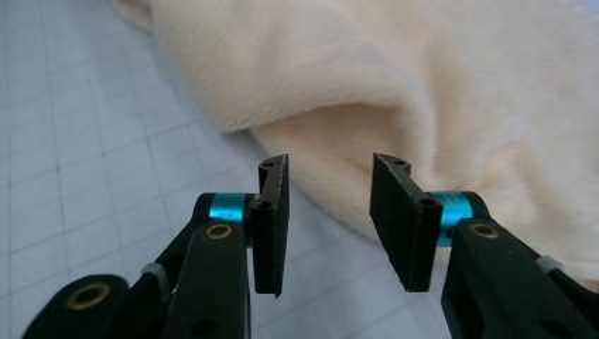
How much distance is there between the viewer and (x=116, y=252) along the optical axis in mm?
145

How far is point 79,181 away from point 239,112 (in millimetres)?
93

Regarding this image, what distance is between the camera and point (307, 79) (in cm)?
14.5

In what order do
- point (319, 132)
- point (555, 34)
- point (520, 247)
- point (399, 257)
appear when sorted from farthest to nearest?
1. point (555, 34)
2. point (319, 132)
3. point (399, 257)
4. point (520, 247)

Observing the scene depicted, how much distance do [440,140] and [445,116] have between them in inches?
0.76

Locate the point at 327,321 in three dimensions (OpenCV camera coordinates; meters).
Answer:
(0.012, 0.066, 0.132)

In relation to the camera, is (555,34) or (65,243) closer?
(65,243)

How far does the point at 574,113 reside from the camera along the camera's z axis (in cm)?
18.9

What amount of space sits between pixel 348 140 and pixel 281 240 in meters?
0.098

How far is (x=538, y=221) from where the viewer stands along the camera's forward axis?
0.510 feet

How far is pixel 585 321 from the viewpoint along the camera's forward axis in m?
0.047

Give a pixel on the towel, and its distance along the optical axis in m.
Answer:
(438, 91), 0.196 m

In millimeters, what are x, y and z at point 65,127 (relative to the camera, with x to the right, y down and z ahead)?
(-137, -24, 179)

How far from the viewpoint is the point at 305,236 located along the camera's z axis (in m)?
0.150

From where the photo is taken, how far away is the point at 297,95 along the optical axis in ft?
0.485

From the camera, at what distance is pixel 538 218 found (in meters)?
0.156

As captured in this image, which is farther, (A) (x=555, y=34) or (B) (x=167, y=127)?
(A) (x=555, y=34)

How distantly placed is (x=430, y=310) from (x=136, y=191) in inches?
6.06
